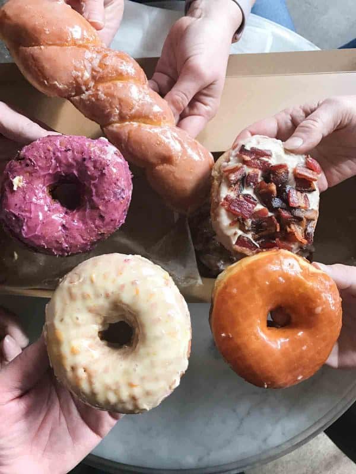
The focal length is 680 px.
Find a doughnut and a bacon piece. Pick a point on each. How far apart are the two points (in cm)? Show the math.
Doughnut: pixel (133, 324), depth ≈ 44.0 cm
Bacon piece: pixel (240, 205), depth ≈ 46.7 cm
Offset in the image plane ≈ 10.6 cm
Depth offset = 46.7 - 44.0 = 2.7 cm
Straight-line distance = sqrt(offset in the image plane^2 + depth offset^2) = sqrt(10.6^2 + 2.7^2) = 10.9 cm
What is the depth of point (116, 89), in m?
0.483
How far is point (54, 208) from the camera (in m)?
0.460
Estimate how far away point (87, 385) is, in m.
0.424
